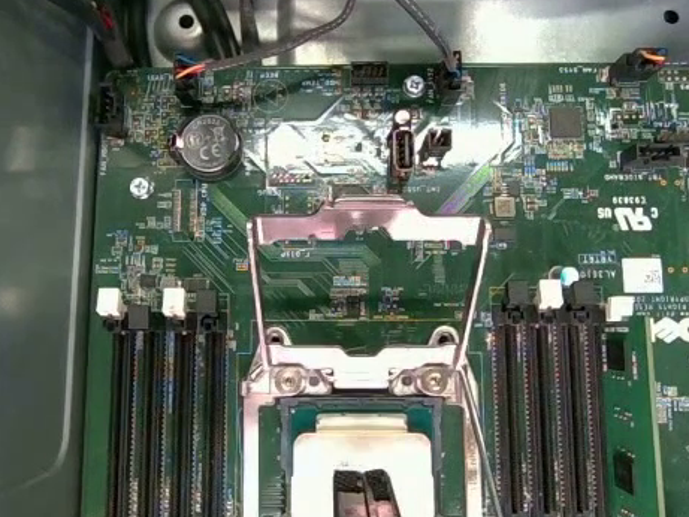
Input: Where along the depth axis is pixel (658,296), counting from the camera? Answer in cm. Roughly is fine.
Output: Maybe 20 cm.
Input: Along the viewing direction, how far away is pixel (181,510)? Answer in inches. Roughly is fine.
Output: Somewhere near 7 in.
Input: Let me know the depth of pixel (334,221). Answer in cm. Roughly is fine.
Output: Somewhere near 15 cm.
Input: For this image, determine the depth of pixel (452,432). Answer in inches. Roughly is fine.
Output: About 7 in from the camera.
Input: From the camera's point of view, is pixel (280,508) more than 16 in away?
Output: no
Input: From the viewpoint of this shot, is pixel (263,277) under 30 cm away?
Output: yes
